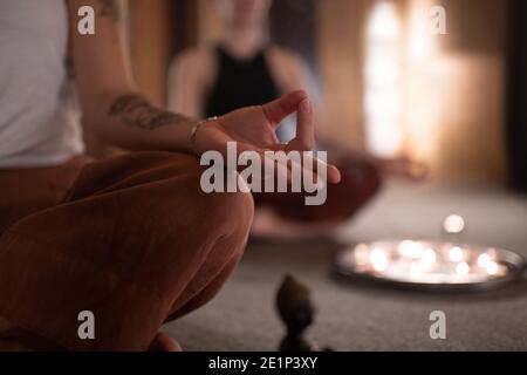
Input: Camera-to-gold bracelet seen at (194, 134) range? Tell me briefly.
Output: 135 cm or so.
